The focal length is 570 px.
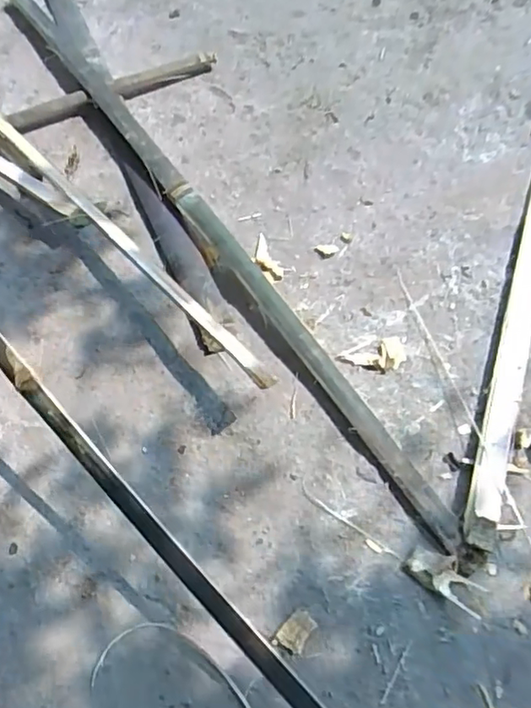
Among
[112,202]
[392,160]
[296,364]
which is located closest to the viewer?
[296,364]

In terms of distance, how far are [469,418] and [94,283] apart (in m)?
0.430

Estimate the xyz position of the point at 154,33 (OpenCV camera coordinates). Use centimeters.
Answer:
(-17.7, -47.9, 83.3)

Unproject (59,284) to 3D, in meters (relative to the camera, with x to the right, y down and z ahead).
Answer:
(-0.250, -0.082, 0.639)

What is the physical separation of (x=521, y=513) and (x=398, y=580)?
137mm

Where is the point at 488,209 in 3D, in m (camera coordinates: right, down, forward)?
(0.253, -0.174, 0.758)

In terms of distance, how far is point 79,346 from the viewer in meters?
0.615

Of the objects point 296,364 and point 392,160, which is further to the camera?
point 392,160

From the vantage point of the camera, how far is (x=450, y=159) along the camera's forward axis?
31.09 inches

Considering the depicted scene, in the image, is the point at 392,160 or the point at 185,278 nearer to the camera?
the point at 185,278

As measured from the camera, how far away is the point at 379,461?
589 millimetres

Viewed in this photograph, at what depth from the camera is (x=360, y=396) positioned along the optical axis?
626 millimetres

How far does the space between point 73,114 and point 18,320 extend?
31.7 centimetres

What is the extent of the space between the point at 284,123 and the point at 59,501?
22.20 inches

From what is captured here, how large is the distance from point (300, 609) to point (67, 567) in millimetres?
218

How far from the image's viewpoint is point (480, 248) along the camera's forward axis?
2.408ft

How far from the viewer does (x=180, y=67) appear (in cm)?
79.2

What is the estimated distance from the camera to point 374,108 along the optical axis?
0.805 m

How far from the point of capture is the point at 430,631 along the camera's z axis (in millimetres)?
542

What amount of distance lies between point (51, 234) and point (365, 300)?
15.07 inches

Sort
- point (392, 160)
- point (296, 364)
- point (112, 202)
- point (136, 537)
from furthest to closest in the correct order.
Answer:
point (392, 160), point (112, 202), point (296, 364), point (136, 537)

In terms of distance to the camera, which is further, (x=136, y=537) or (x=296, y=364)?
(x=296, y=364)

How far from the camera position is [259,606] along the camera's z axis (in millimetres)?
531
